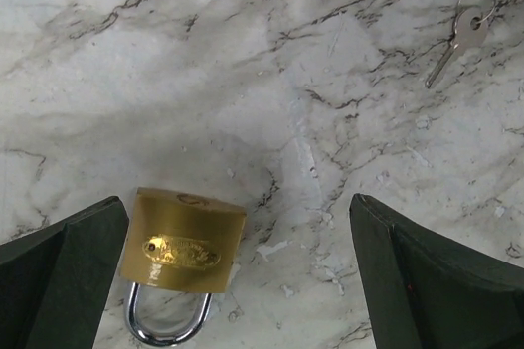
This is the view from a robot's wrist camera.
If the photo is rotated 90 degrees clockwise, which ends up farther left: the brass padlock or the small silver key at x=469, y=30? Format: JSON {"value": "the brass padlock"}
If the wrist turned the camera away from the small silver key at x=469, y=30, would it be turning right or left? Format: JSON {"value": "left"}
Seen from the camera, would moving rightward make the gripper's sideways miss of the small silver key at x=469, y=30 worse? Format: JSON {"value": "no"}
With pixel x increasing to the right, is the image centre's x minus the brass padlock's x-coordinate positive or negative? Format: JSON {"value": "positive"}
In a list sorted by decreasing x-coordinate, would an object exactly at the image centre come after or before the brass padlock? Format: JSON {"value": "before"}
